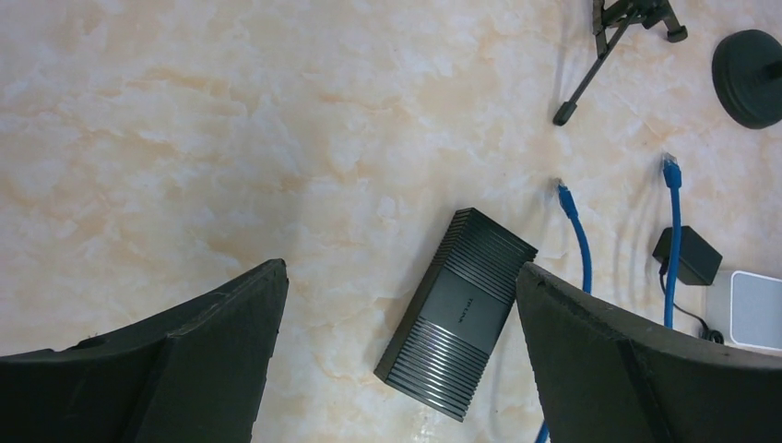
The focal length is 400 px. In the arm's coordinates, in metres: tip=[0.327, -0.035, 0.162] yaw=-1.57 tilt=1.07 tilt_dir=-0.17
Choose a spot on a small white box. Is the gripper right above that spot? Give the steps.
Small white box: pixel (745, 293)
Going straight down, the gripper lands at: (337, 281)
Offset right in the image: about 0.386 m
Offset up in the image: about -0.009 m
Image right, in the arm's axes = (cos(yaw), sin(yaw)) = (cos(-1.57), sin(-1.57)) = (0.001, -1.000)
Image up, in the arm's axes = (-sin(yaw), cos(yaw)) = (1.000, 0.001)
Move = offset right * image right + offset up * image up = 0.386 * (0.001, -1.000) + (-0.009) * (1.000, 0.001) = (-0.009, -0.386) m
New position = tip + move = (0.327, -0.035) + (-0.009, -0.386) = (0.318, -0.421) m
Length of the move = sqrt((-0.009)^2 + (-0.386)^2) = 0.386 m
Lined up (within 0.02 m)? 0.386 >= 0.02, so no
